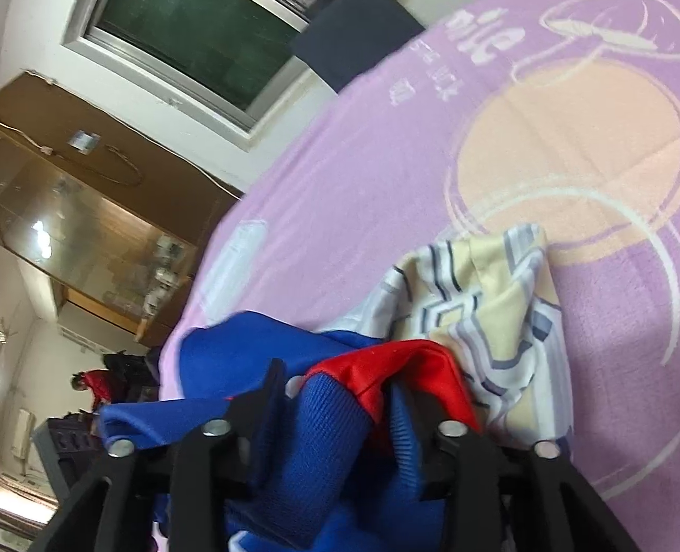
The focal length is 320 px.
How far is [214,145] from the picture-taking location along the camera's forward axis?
4.199 ft

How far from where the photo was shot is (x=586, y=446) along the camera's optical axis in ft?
0.23

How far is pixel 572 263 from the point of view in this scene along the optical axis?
4.15 inches

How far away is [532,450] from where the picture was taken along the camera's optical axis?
62 mm

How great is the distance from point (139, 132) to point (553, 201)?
1585 millimetres

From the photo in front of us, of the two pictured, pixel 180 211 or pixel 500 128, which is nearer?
pixel 500 128

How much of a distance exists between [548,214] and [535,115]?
77 mm

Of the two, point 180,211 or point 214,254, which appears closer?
point 214,254

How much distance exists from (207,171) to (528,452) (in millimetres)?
1577

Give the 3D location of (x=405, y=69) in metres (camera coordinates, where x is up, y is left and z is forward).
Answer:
(0.251, -0.080, 0.326)

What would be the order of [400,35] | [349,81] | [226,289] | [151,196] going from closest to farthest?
[226,289]
[400,35]
[349,81]
[151,196]

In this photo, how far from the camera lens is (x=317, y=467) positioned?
7.8 centimetres

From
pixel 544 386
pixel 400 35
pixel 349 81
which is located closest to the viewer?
pixel 544 386

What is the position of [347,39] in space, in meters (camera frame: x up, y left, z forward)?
(0.778, -0.029, 0.845)

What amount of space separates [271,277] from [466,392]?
25.7 centimetres

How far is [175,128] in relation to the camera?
1.19 meters

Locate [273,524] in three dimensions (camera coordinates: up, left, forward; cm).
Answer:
(-6.6, 1.7, 6.5)

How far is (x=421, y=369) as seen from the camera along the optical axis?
98 mm

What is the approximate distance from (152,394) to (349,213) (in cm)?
372.2

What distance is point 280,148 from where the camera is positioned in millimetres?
1294

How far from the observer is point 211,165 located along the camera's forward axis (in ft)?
4.45

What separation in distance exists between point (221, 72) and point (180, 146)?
1.279 feet
